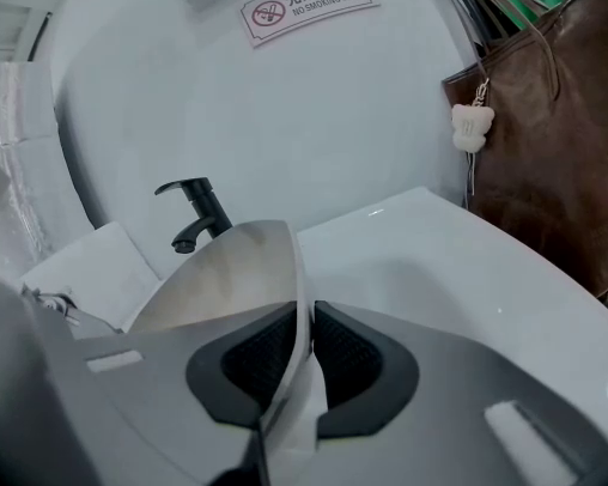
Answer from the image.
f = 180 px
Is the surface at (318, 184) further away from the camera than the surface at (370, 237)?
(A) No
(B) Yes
B

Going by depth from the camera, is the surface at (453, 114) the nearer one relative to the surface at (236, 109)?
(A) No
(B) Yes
B

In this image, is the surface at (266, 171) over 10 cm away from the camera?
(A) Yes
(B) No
A

